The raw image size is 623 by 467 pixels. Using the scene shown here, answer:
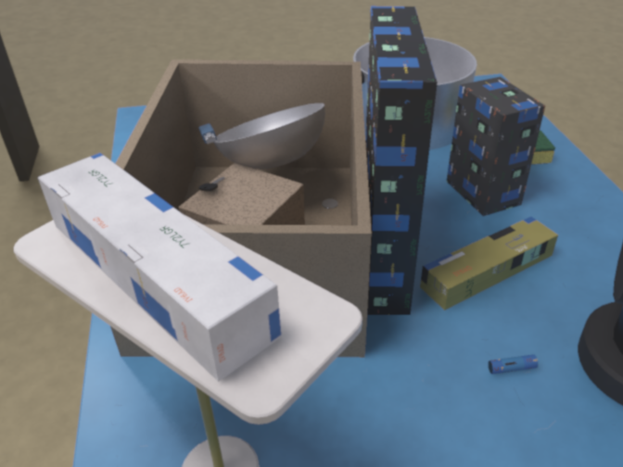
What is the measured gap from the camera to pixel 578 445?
1.817 ft

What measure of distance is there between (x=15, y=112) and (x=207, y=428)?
7.838 feet

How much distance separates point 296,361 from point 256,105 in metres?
0.592

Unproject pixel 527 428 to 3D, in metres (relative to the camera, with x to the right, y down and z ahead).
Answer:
(0.207, 0.188, 0.570)

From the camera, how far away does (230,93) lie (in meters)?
0.859

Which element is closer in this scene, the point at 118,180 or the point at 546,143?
the point at 118,180

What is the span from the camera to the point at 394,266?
642 mm

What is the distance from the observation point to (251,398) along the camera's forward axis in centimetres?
32.1

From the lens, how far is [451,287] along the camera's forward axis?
2.211ft

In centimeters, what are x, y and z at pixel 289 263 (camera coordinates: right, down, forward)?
(-2.0, 2.8, 56.3)

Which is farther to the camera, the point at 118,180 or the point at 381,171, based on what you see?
the point at 381,171

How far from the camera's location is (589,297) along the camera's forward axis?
2.307 feet

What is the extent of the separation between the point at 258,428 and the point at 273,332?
0.271 meters

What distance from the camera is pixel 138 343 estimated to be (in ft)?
1.177

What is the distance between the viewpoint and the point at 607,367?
0.581 meters

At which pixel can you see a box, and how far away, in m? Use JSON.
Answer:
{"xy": [166, 264], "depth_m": 0.341}

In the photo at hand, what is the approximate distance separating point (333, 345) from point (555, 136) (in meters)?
0.800

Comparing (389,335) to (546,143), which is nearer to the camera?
(389,335)

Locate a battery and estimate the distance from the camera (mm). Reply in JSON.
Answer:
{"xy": [513, 364], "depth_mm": 614}
